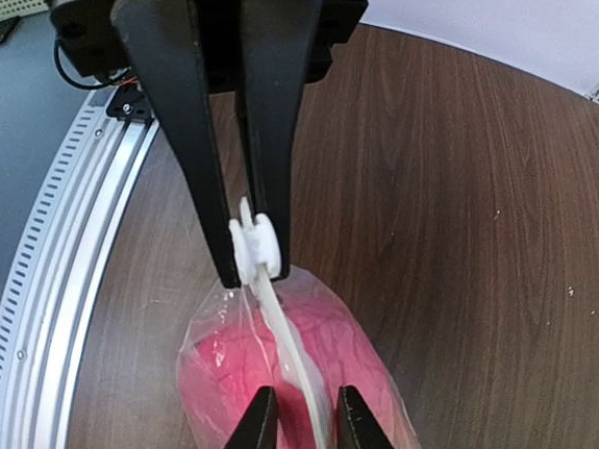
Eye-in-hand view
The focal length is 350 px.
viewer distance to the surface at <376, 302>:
0.326 m
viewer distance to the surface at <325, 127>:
0.393 m
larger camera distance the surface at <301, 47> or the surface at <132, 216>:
the surface at <132, 216>
